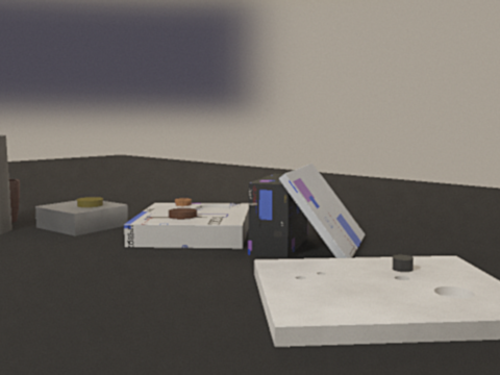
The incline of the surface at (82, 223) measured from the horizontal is 90 degrees.
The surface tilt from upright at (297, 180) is 38 degrees.
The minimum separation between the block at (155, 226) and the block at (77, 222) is 0.03 metres.
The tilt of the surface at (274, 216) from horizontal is 90 degrees.
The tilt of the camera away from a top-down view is 82 degrees.
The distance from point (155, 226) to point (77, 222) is 0.11 metres.
